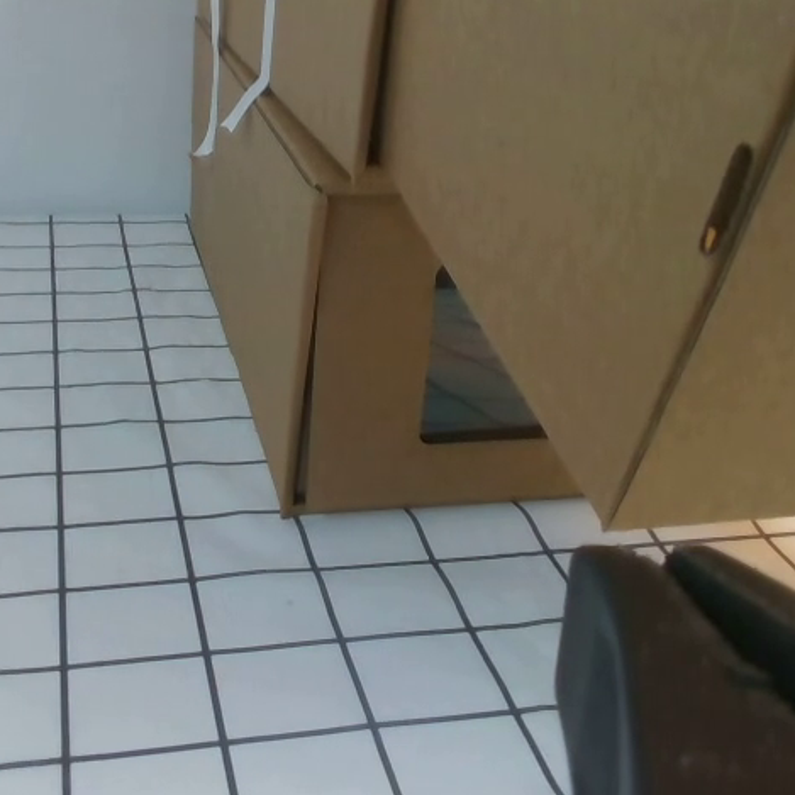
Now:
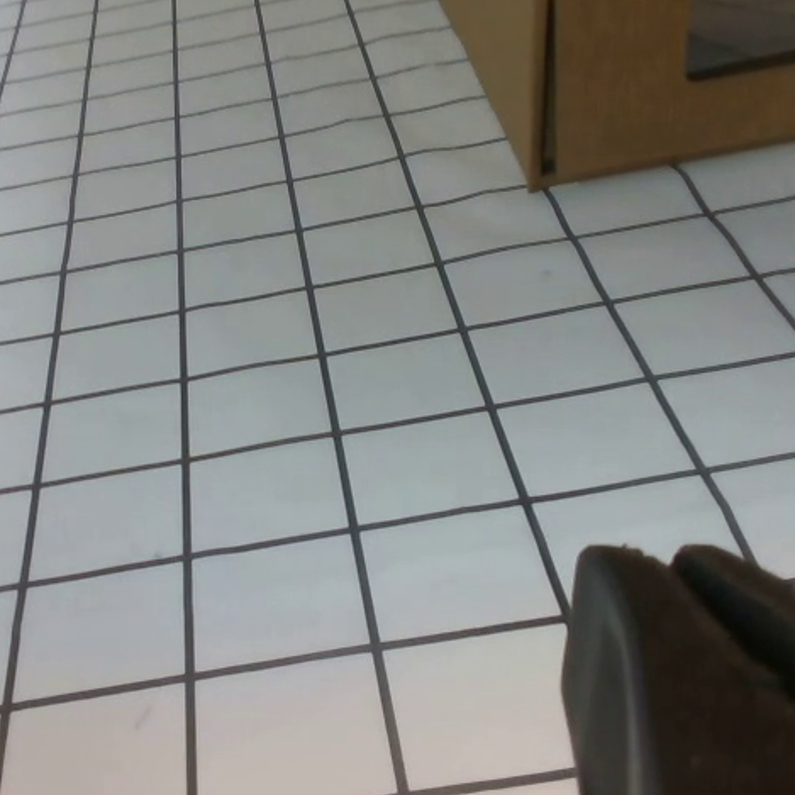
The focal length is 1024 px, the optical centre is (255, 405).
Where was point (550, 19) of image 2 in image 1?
[308, 374]
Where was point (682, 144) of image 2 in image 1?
[414, 495]
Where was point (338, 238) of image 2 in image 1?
[98, 538]
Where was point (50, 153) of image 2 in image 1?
out of view
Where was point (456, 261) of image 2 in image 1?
[208, 580]
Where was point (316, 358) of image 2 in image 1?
[57, 670]
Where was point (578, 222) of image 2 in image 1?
[322, 554]
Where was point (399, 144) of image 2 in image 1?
[168, 453]
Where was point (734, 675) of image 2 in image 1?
on the gripper
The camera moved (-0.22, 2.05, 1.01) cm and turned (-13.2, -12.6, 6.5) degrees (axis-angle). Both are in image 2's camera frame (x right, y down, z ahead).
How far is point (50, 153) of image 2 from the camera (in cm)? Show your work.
Match in image 1: out of view, so can't triangulate
Depth by eye ≈ 39.1 cm
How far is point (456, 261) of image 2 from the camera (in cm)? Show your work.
Match in image 1: (208, 580)
Lens distortion: small
Corrected for the turn = (208, 580) rotated by (13.2, 12.6, -6.5) degrees = (442, 334)
Disparity in y = 334 − 261 = 73 px
Pixels from centre = 334 − 405 = -71 px
Depth = (focal length × move down − pixels from centre × move ahead) ÷ disparity = (1024 × 2.05 − (-71) × 1.01) ÷ 73 = (2099.2 − (-71.71)) ÷ 73 = 2170.91 ÷ 73 = 29.7 cm
